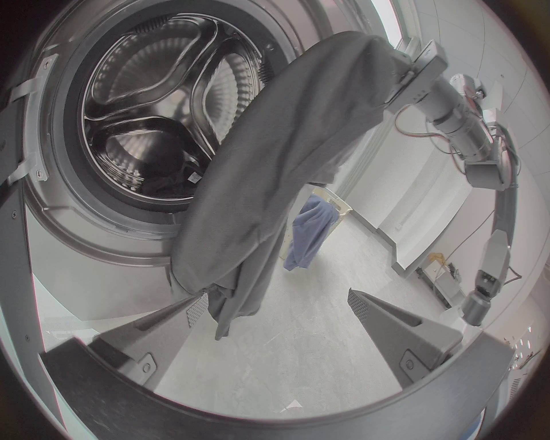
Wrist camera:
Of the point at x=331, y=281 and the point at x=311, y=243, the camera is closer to the point at x=311, y=243.
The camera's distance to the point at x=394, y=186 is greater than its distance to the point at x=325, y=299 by 107.0 centimetres.
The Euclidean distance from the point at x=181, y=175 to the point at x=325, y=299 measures 72.2 centimetres.
